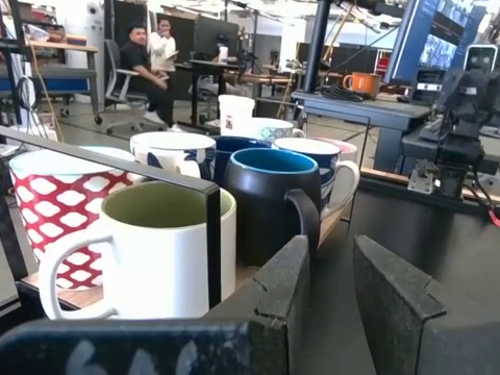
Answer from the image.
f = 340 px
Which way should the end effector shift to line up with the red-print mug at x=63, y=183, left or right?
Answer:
Left.
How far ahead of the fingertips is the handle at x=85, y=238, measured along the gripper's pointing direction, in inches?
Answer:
Something like 3.8 inches.
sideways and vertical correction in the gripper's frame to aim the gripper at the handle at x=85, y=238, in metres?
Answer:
Shift 0.150 metres left and 0.047 metres down.
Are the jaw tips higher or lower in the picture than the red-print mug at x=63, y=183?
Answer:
The jaw tips are lower in the picture.
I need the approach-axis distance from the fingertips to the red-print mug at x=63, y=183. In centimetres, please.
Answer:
That'd be 13.4 centimetres.
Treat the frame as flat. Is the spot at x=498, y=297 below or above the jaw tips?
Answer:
In the frame, the spot at x=498, y=297 is below the jaw tips.
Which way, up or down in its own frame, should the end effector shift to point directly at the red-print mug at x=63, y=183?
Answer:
The gripper should go down.
